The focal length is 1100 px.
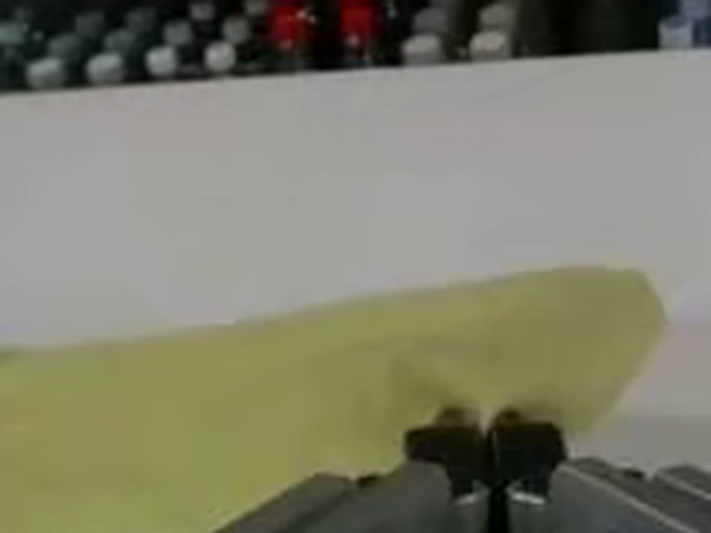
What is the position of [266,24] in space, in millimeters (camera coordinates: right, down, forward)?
(-97, -270, 1228)

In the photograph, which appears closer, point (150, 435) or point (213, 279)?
point (150, 435)

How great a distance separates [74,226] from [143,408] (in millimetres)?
143

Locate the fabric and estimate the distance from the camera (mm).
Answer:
(216, 428), 356 mm

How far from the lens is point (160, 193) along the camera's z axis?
1.629 feet

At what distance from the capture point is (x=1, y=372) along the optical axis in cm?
40.5

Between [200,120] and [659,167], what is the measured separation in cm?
23.2

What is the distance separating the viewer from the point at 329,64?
114.9cm

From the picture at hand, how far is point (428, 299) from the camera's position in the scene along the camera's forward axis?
0.380m

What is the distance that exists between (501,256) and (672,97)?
13.1 centimetres

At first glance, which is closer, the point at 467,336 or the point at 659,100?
the point at 467,336

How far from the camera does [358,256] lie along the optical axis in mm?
427

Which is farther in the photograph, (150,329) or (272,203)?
(272,203)

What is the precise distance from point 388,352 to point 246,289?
9.2 cm

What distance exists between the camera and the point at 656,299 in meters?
0.354

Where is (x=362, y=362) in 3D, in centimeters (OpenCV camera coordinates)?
(0.3, 3.0, 35.4)

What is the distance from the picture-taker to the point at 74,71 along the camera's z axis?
128.2 centimetres

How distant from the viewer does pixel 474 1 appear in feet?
3.948
